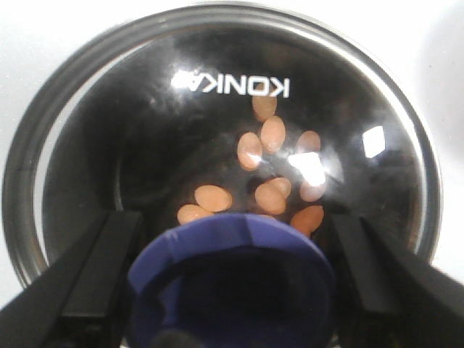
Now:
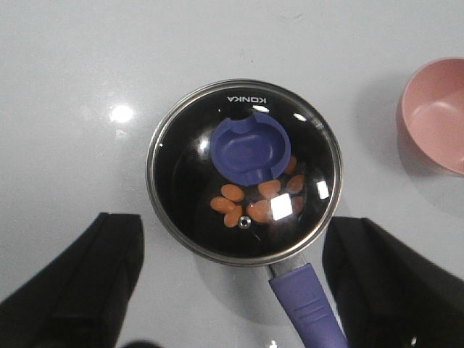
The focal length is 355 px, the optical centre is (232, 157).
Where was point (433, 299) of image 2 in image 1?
on the gripper
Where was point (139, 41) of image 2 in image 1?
out of view
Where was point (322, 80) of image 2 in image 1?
out of view
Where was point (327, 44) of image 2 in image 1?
out of view
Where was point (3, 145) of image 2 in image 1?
out of view
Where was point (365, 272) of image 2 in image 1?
on the gripper
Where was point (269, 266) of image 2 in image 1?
out of view
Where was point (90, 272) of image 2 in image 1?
on the gripper
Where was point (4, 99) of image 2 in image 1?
out of view
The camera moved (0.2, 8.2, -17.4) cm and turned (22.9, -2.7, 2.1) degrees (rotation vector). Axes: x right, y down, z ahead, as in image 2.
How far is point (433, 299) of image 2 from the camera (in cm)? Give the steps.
Same point in image 1: it moves with the camera, so can't triangulate
Depth ~ 7.1 cm
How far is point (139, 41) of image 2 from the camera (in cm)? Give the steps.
Same point in image 1: out of view, so can't triangulate
Depth ~ 45.2 cm
